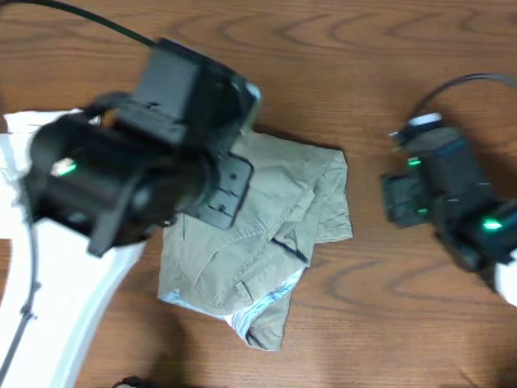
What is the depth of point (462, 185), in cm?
58.8
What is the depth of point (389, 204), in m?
0.738
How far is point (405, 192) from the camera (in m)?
0.715
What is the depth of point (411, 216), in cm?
72.6
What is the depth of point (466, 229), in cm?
56.2
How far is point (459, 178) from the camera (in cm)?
58.5
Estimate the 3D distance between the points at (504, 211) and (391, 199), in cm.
19.1
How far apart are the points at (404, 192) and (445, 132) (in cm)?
11.7
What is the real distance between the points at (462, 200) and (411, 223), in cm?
14.2
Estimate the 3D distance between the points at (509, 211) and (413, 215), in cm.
17.4
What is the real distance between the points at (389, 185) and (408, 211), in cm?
4.1
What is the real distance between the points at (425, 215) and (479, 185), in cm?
9.8
